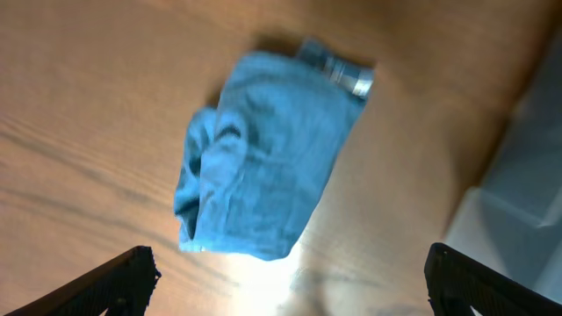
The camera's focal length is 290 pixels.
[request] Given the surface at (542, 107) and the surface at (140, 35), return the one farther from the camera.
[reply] the surface at (140, 35)
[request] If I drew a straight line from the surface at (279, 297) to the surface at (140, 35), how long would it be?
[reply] about 0.301 meters
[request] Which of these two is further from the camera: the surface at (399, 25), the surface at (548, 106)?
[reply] the surface at (399, 25)
